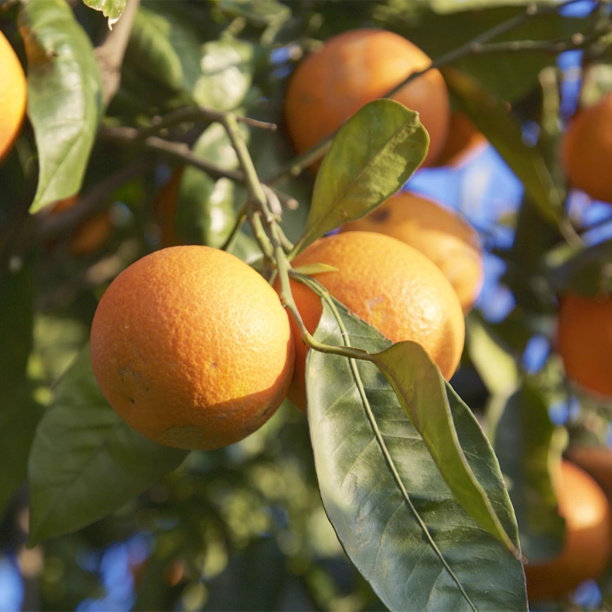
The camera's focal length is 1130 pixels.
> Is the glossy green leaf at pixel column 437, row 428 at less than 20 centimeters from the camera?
No
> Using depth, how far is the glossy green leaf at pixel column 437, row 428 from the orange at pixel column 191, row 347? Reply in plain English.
The real-world distance between the glossy green leaf at pixel column 437, row 428 and the orange at pixel column 191, row 347 is approximately 94 millimeters.
